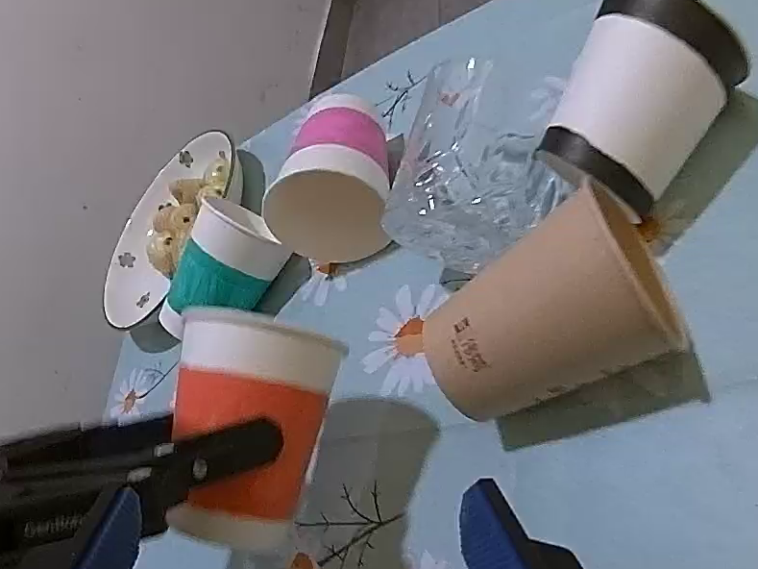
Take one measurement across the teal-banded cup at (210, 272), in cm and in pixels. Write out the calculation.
Actual size ≈ 6.1 cm
Opposite edges: (180, 256), (261, 299)
Size in pixels = √((261 - 180)² + (299 - 256)²) = 92 px
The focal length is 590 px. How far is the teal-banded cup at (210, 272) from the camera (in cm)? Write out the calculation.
Depth = focal length · actual size / size in pixels = 590 · 6.1 / 92 = 39.1 cm
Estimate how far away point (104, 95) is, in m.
0.919
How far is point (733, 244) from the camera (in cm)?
18.4
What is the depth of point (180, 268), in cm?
39.5
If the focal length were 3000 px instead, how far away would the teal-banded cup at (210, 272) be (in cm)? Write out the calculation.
Depth = focal length · actual size / size in pixels = 3000 · 6.1 / 92 = 198.9 cm
